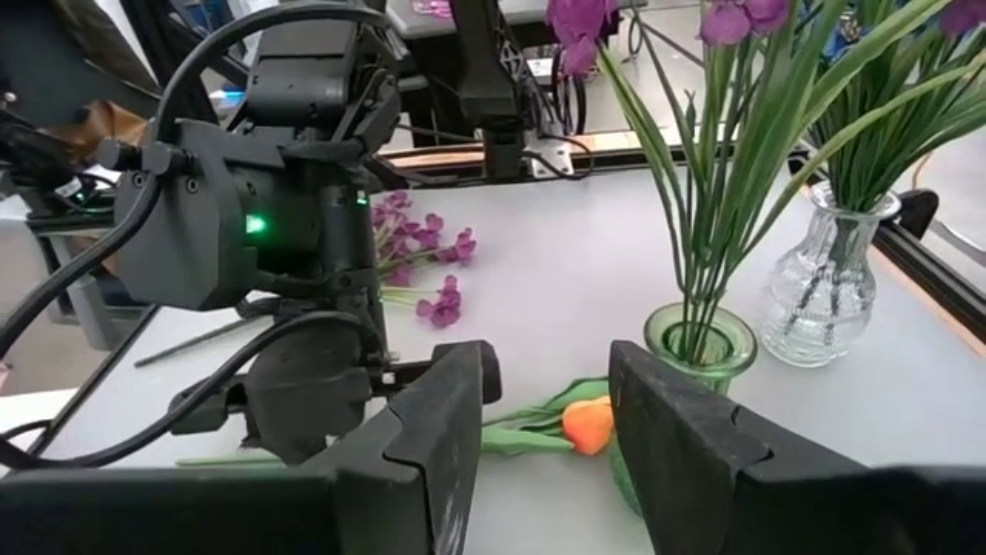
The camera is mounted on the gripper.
measured fingertip distance to the green vase seen at (727, 355) - 152mm
